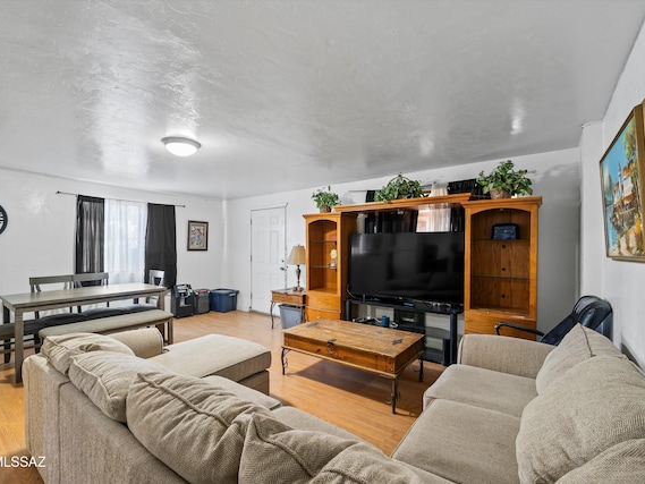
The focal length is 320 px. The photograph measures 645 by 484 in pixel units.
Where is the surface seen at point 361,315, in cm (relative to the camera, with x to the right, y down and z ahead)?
(55, 107, 469)

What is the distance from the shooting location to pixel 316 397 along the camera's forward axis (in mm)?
2778

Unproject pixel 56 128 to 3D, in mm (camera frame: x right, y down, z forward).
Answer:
(-2176, -925, 2532)

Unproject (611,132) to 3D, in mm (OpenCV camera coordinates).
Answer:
(1948, -744, 2261)

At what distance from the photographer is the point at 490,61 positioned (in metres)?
1.71

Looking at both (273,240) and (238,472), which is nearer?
(238,472)

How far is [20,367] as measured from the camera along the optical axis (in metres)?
2.94

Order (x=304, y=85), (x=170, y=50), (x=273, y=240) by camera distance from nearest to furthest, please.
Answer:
1. (x=170, y=50)
2. (x=304, y=85)
3. (x=273, y=240)

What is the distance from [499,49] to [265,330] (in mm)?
4440

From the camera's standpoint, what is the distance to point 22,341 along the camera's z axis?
2943 mm

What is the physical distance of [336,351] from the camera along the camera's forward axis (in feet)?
9.41

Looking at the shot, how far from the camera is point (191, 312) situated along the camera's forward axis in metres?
5.80

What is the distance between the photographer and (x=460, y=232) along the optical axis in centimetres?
369

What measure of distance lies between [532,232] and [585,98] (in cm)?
134

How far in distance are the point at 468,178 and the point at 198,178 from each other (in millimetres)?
3563

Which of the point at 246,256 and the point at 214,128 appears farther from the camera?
the point at 246,256

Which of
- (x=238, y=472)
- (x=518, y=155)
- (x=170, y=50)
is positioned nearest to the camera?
(x=238, y=472)

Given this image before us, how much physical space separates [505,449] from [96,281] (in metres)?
5.32

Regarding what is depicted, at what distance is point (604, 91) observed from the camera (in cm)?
210

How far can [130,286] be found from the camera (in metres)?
4.12

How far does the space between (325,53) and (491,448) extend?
194 cm

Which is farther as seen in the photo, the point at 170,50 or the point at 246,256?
the point at 246,256

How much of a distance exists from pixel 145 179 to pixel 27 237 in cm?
164
